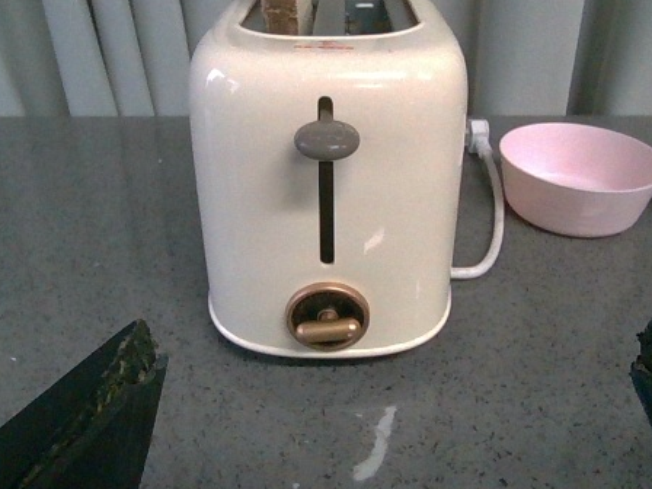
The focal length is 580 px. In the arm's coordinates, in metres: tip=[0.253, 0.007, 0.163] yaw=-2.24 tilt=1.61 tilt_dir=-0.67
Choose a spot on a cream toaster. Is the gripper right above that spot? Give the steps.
Cream toaster: pixel (329, 171)
Going straight down, the gripper lands: below the picture
Gap right in the picture ≈ -0.010 m
Gap up in the picture ≈ 0.132 m
Picture right, in the arm's axes = (cos(yaw), sin(yaw)) = (cos(-2.24), sin(-2.24)) = (-0.620, -0.784)
Picture up, in the arm's axes = (-sin(yaw), cos(yaw)) = (0.784, -0.620)
Move = gap right × picture right + gap up × picture up = -0.010 × (-0.620, -0.784) + 0.132 × (0.784, -0.620) = (0.110, -0.074) m
Target = tip + move = (0.253, 0.007) + (0.110, -0.074) = (0.363, -0.067) m
Length of the move = √(0.110² + (-0.074)²) = 0.133 m
Lined up (within 0.02 m)? 0.133 ≥ 0.02, so no
